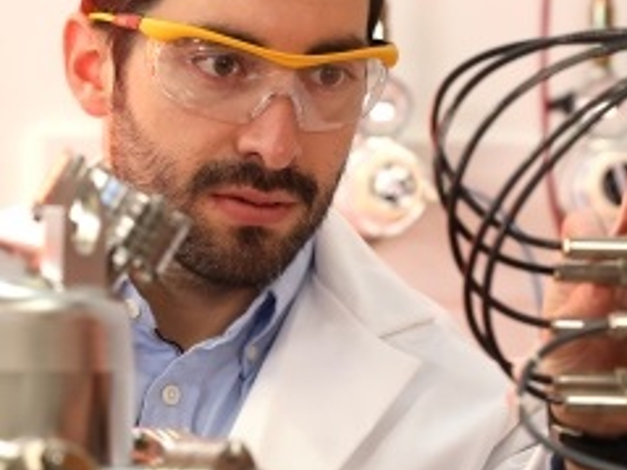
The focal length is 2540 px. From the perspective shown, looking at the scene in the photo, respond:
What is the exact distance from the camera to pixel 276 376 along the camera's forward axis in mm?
1906

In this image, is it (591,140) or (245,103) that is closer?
(245,103)

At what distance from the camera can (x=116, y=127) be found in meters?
2.02

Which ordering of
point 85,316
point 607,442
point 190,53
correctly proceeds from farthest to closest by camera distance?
point 190,53
point 607,442
point 85,316

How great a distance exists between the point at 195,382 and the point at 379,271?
169 millimetres

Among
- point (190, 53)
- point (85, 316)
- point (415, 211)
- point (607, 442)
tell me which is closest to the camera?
point (85, 316)

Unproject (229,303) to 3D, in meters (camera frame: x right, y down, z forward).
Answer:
(-0.07, 0.05, 2.02)

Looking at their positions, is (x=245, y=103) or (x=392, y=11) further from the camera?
(x=392, y=11)

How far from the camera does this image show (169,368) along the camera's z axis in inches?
77.5

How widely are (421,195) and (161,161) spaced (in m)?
0.91

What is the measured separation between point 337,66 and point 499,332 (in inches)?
43.4

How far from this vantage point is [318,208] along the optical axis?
194cm

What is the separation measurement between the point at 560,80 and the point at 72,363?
225 centimetres

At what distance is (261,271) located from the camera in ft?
6.35

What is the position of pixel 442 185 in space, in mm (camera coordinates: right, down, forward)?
(61, -24, 1218)

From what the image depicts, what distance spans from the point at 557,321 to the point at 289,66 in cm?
70

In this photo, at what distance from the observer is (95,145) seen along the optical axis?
286 cm

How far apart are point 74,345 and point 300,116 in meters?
1.08

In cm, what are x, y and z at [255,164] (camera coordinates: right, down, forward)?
(-4, -5, 188)

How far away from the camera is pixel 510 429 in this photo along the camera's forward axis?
1.95 m

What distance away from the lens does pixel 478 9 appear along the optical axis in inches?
115

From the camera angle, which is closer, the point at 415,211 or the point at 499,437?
the point at 499,437

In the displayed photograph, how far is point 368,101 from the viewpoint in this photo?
6.09 feet
